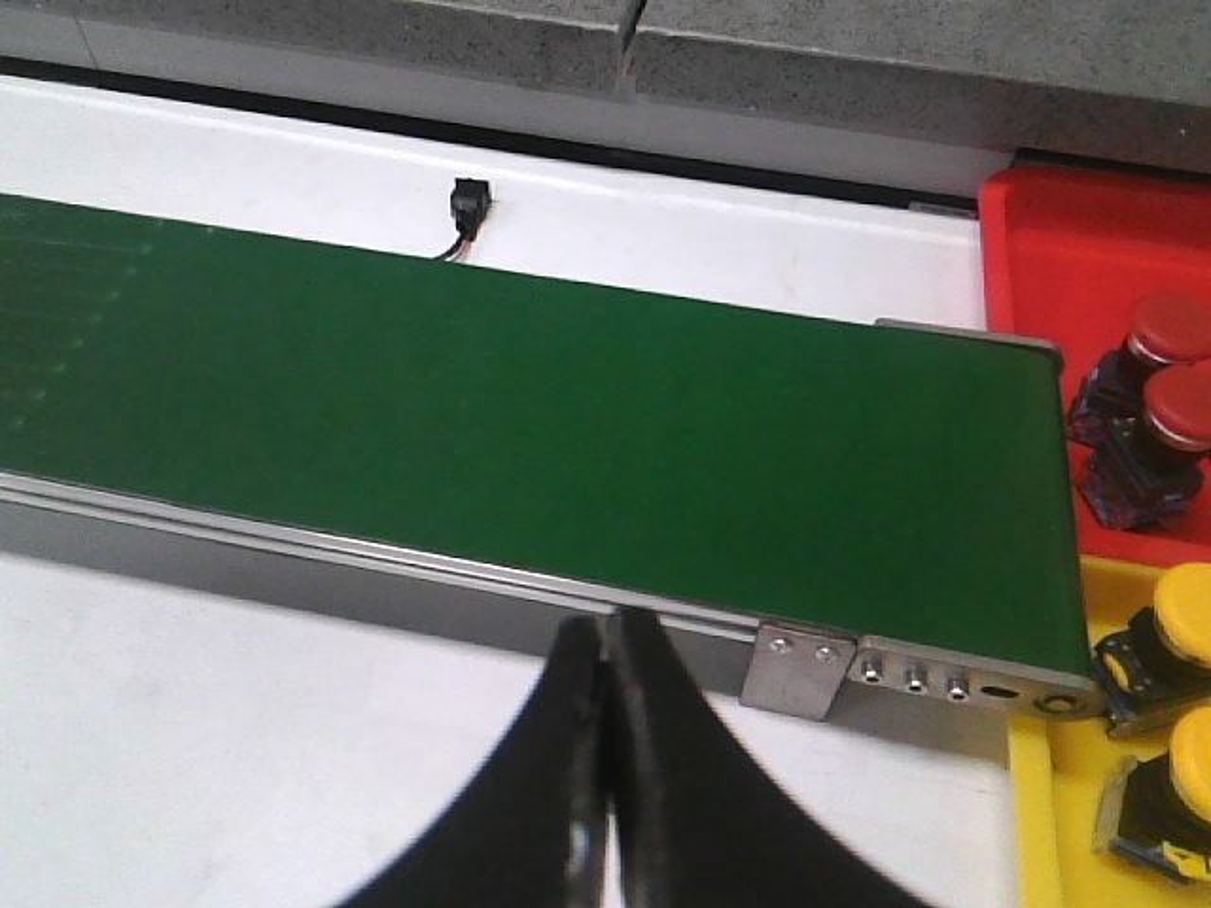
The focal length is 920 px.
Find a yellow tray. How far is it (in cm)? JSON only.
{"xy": [1062, 761], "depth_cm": 35.3}
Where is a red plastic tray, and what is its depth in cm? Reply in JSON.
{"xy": [1079, 241], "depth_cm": 52.6}
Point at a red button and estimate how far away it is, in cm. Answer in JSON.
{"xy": [1170, 322], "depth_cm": 38.9}
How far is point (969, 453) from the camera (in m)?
0.36
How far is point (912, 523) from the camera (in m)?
0.34
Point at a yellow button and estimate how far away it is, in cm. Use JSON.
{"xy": [1179, 615], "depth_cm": 31.0}
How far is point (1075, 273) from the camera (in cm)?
51.8
